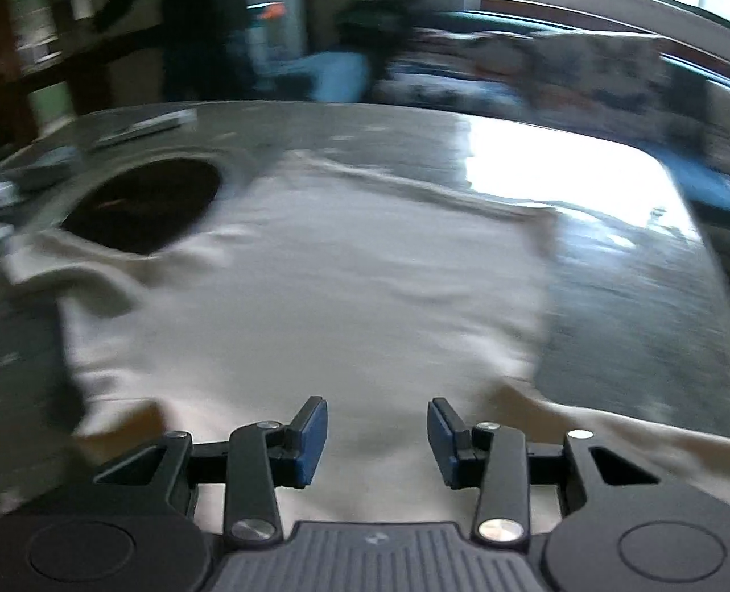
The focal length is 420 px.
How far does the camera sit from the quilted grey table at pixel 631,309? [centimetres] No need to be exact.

27 centimetres

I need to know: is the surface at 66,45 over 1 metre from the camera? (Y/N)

Y

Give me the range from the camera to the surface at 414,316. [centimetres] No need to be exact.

27 centimetres

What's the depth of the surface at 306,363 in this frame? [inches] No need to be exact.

10 inches

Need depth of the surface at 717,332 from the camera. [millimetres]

245 millimetres

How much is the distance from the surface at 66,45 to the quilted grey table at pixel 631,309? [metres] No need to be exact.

3.48 metres

